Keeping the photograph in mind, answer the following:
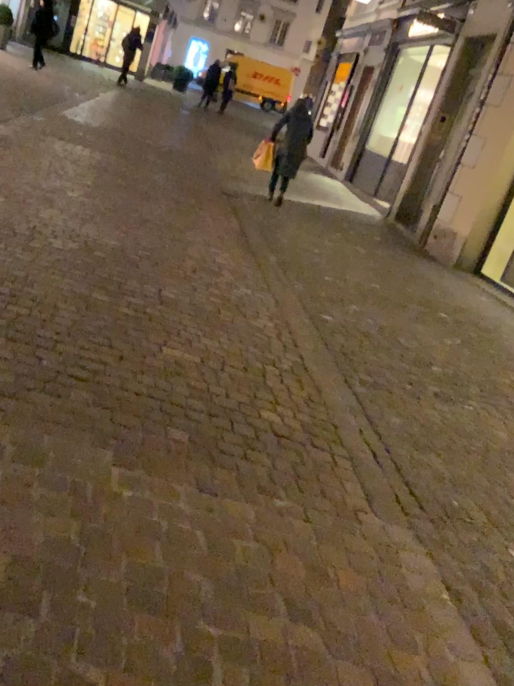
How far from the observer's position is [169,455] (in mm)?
2791

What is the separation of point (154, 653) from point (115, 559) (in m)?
0.34

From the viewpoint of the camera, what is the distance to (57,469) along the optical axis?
240 cm

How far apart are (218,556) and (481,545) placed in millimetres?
1234

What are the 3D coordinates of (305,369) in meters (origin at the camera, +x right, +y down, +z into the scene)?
(0.27, 0.15, 4.35)

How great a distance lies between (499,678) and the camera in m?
2.24

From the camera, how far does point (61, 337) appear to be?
3461 mm

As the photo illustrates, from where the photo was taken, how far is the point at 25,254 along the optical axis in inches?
174

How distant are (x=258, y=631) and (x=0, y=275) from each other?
8.48ft

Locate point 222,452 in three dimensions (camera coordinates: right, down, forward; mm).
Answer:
(-134, 427, 2993)

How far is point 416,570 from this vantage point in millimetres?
2669

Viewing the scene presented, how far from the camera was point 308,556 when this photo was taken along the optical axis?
98.1 inches

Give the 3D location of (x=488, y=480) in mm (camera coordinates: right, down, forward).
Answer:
(1096, 654, 3675)

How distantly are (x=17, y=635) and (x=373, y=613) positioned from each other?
43.3 inches

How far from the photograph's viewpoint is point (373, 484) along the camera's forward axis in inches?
128

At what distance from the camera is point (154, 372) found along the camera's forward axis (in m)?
3.48
